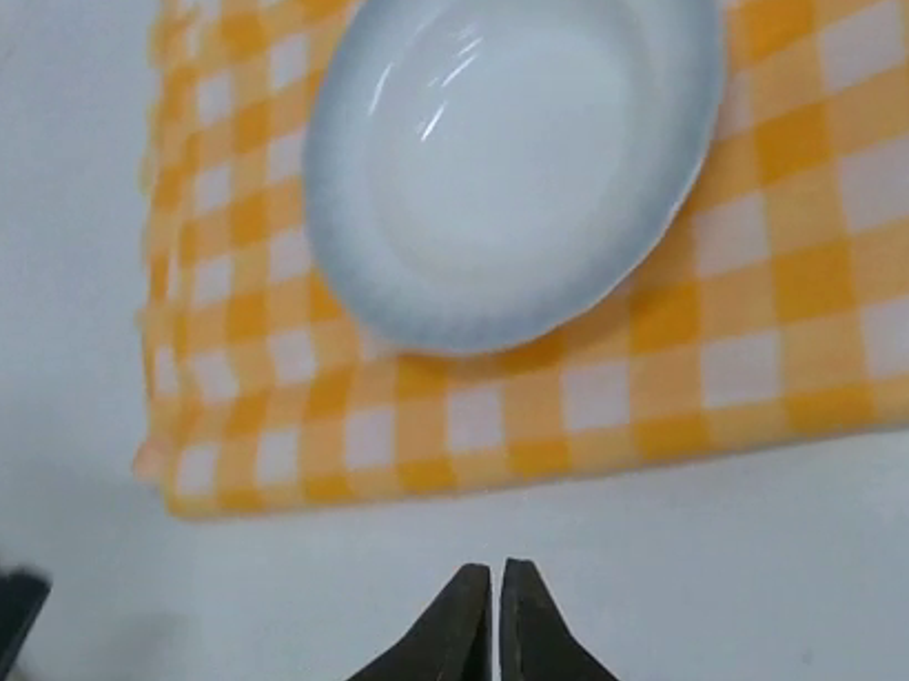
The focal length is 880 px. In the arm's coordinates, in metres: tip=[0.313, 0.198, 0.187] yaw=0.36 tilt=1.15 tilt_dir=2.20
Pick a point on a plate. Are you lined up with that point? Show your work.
Plate: at (511, 127)
Where the gripper would land if lowered straight down: (773, 604)
Error right in the image ≈ -0.081 m
Error up in the image ≈ 0.187 m
Image right, in the arm's axes = (cos(yaw), sin(yaw)) = (cos(0.36), sin(0.36)) = (0.936, 0.352)
Image up, in the arm's axes = (-sin(yaw), cos(yaw)) = (-0.352, 0.936)
Move = error right × image right + error up × image up = -0.081 × (0.936, 0.352) + 0.187 × (-0.352, 0.936) = (-0.142, 0.147) m
New position = tip + move = (0.313, 0.198) + (-0.142, 0.147) = (0.171, 0.345) m
Length of the move = √((-0.142)² + 0.147²) = 0.204 m
Lined up (within 0.02 m)? 0.204 ≥ 0.02, so no
